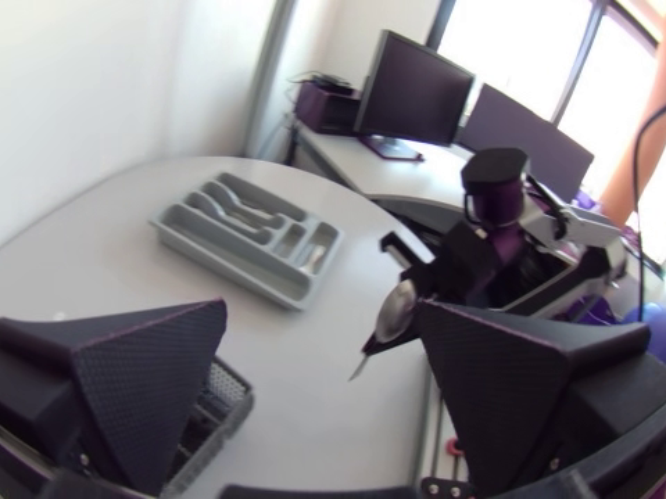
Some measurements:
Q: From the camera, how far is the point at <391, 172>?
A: ~1.28 m
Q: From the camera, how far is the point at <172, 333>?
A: ~0.08 m
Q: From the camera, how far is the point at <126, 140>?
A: ~0.70 m
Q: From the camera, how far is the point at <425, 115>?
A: ~1.37 m
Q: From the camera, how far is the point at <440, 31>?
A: ~1.72 m
